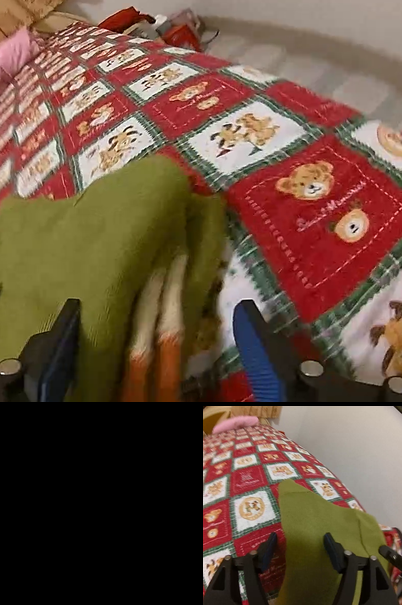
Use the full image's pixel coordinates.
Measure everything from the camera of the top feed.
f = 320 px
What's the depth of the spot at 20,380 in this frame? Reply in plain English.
Its depth is about 6.1 centimetres.
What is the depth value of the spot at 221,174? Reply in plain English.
Roughly 23.3 centimetres from the viewpoint.
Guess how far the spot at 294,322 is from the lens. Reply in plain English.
It's 14.3 centimetres away.
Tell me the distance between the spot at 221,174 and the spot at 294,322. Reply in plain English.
My estimate is 12.4 centimetres.
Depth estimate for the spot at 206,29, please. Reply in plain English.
Depth: 183.1 centimetres.
